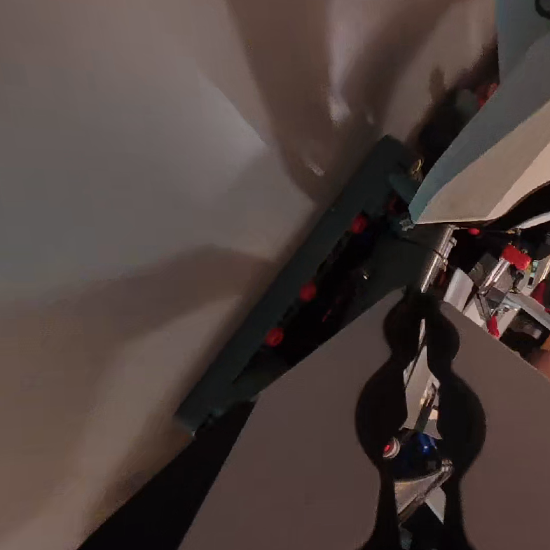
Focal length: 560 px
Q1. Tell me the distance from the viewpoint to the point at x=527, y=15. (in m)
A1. Estimated at 0.119 m.

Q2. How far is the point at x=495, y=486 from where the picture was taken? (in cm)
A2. The point at x=495, y=486 sits about 7.1 cm away.

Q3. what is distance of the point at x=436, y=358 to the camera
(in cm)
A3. Close to 11.8 cm.

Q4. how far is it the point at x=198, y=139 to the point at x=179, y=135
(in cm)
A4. About 0.5 cm.

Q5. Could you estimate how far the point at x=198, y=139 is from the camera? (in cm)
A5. The depth is 12.0 cm.

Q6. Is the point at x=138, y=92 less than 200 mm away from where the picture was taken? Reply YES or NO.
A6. YES

